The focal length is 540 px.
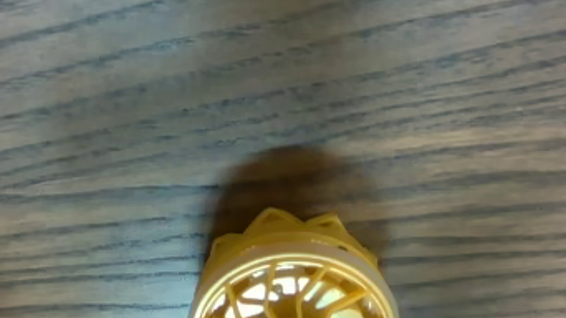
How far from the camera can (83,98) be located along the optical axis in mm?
130

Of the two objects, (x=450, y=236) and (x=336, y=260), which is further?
(x=450, y=236)

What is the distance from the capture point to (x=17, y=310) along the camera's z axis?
0.149 meters

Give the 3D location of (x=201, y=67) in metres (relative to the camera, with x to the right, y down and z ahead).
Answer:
(-0.020, -0.022, 0.129)

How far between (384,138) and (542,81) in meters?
0.039

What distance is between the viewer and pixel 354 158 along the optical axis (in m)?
0.138

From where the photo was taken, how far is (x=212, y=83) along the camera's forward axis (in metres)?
0.131

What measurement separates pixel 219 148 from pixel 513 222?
0.081m

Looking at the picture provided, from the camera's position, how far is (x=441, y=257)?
0.149 m

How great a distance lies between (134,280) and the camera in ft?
0.482

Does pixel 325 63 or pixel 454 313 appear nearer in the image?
pixel 325 63

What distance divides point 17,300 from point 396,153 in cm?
11.4

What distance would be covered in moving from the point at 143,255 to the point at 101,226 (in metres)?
0.014

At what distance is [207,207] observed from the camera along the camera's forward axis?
0.141 m

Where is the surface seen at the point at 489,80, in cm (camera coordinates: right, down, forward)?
(4.9, -1.8, 13.3)

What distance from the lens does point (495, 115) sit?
0.447 ft

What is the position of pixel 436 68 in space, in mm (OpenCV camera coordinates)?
(36, -21, 132)

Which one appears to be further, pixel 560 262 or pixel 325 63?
pixel 560 262

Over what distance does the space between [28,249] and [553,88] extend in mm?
142

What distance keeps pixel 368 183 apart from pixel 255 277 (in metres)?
0.040

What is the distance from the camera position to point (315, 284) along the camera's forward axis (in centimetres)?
12.1
